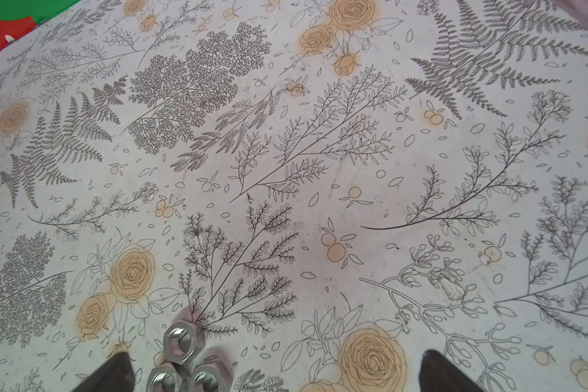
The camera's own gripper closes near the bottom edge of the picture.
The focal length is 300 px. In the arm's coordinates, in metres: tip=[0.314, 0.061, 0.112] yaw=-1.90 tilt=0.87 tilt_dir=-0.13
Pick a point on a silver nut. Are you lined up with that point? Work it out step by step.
Silver nut: pixel (210, 384)
Spot straight below the gripper: (314, 352)
Error right in the picture ≈ -0.068 m
Error up in the picture ≈ -0.019 m
Picture right, in the arm's axes = (cos(yaw), sin(yaw)) = (cos(-1.90), sin(-1.90)) = (-0.323, -0.946)
Picture up, in the arm's axes = (-sin(yaw), cos(yaw)) = (0.946, -0.323)
Move = error right * picture right + error up * picture up = -0.068 * (-0.323, -0.946) + (-0.019) * (0.946, -0.323) = (0.004, 0.070) m
Goal = tip + move = (0.314, 0.061) + (0.004, 0.070) = (0.318, 0.131) m
Distance to move = sqrt(0.004^2 + 0.070^2) = 0.070 m
Lined up (within 0.02 m)? 0.070 >= 0.02, so no
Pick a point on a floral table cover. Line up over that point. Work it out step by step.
Floral table cover: pixel (330, 150)
Spot straight below the gripper: (314, 352)
Error right in the picture ≈ 0.018 m
Error up in the picture ≈ 0.133 m
Picture right, in the arm's axes = (cos(yaw), sin(yaw)) = (cos(-1.90), sin(-1.90)) = (-0.323, -0.946)
Picture up, in the arm's axes = (-sin(yaw), cos(yaw)) = (0.946, -0.323)
Move = error right * picture right + error up * picture up = 0.018 * (-0.323, -0.946) + 0.133 * (0.946, -0.323) = (0.120, -0.060) m
Goal = tip + move = (0.314, 0.061) + (0.120, -0.060) = (0.434, 0.001) m
Distance to move = sqrt(0.120^2 + (-0.060)^2) = 0.134 m
Lined up already (within 0.02 m)? 0.134 >= 0.02, so no
